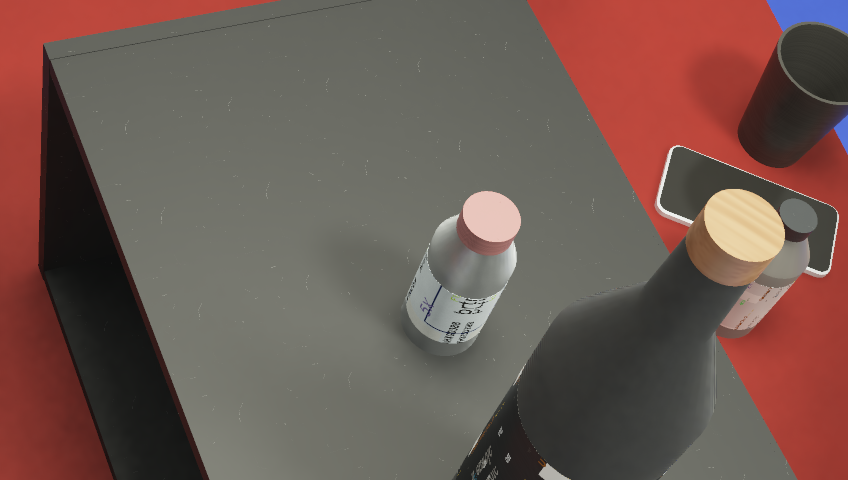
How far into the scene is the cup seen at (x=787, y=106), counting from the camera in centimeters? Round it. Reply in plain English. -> Its depth is about 120 cm.
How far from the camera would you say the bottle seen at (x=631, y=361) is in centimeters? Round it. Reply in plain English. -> I'd estimate 56 cm.
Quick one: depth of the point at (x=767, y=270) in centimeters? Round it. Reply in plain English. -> Approximately 109 cm.
